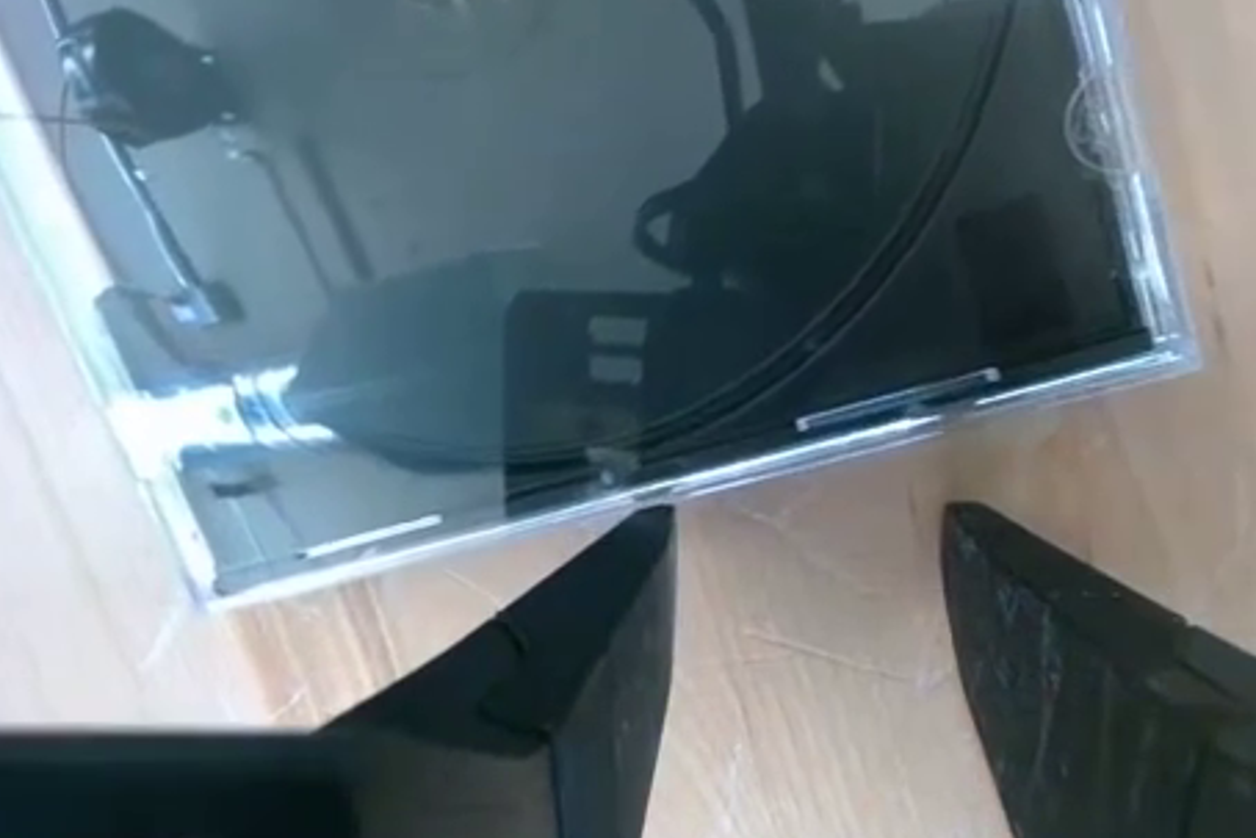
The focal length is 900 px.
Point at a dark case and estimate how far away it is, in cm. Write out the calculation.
Location: (593, 208)
Edge pixels: (32, 260), (1113, 14)
Span in pixels = √((1113 - 32)² + (260 - 14)²) = 1109 px
Real span ≈ 13.1 cm
Distance = focal length · real span / span in pixels = 900 · 13.1 / 1109 = 10.6 cm
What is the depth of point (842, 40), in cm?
9.7
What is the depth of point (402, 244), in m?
0.107
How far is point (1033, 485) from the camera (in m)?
0.106
